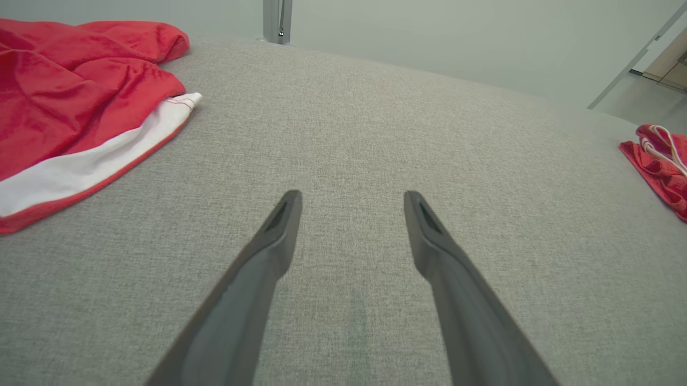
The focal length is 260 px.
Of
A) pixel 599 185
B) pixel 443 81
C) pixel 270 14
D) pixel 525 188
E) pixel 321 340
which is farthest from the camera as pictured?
pixel 270 14

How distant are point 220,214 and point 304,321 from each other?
0.083m

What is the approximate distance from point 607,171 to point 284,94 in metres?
0.378

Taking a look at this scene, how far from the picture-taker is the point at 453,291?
0.213ft

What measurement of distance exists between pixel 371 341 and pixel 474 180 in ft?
0.521

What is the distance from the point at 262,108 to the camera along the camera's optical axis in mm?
237

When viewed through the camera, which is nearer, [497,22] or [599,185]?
[599,185]

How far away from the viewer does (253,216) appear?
0.552ft

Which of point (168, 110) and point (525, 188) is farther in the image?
point (525, 188)

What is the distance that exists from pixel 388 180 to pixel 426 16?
0.579 meters

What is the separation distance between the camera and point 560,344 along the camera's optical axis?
16.3 cm

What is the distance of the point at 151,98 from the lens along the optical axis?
20.0 cm

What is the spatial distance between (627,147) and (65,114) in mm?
608

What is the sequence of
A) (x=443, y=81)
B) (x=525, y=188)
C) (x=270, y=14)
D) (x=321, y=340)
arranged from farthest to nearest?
(x=270, y=14)
(x=443, y=81)
(x=525, y=188)
(x=321, y=340)

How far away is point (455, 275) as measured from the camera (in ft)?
0.222

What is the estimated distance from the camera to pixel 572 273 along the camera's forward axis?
192mm

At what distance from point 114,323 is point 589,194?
0.389 meters

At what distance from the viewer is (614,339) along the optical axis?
17.2 centimetres

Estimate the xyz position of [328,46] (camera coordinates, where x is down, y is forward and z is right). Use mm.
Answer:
(-345, 655, -36)

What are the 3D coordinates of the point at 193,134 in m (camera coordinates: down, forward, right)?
(-0.038, 0.201, -0.117)

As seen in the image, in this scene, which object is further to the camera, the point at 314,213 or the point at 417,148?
the point at 417,148

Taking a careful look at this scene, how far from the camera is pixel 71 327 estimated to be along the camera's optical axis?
0.396 ft

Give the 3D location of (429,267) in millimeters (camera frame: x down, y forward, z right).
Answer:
(26, 78, 26)
